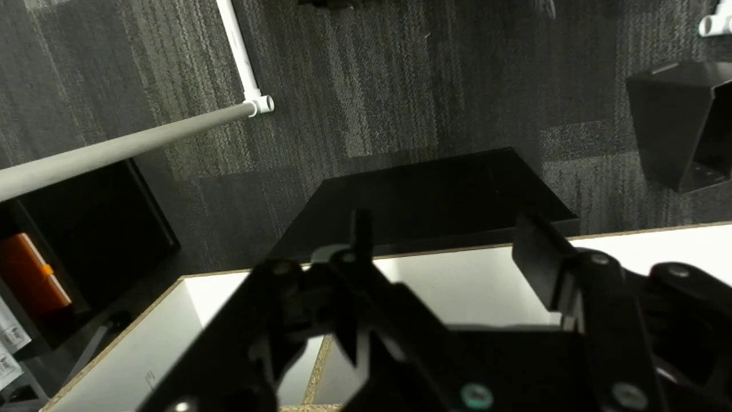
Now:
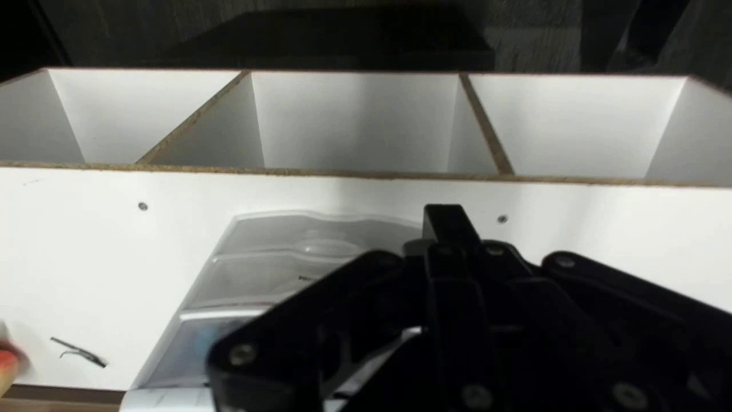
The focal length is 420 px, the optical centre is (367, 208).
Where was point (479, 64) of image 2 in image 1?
[564, 227]
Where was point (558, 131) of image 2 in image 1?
hidden
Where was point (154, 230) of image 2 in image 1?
out of view
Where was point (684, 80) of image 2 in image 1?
out of view
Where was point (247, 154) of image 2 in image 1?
hidden
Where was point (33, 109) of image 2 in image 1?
[174, 318]
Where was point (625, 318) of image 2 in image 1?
on the gripper
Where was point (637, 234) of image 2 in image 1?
out of view
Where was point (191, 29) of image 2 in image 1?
[277, 200]
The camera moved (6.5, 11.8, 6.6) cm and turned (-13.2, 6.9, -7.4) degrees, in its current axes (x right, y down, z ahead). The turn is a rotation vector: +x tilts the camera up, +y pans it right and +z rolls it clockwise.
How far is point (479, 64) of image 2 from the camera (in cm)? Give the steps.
In image 1: (564, 227)
Lens distortion: small
Without the rotation = (564, 227) rotated by (13.2, -6.9, 7.4) degrees = (509, 152)
Disparity in y = 152 − 64 = 88 px
Pixels from centre = 152 − 208 = -56 px
Depth = (focal length × move down − pixels from centre × move ahead) ÷ disparity = (420 × 11.8 − (-56) × 6.6) ÷ 88 = (4956 − (-369.6)) ÷ 88 = 5325.6 ÷ 88 = 60.5 cm
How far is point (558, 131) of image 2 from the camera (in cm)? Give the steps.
In image 1: hidden, so can't triangulate
Depth ≈ 60.7 cm
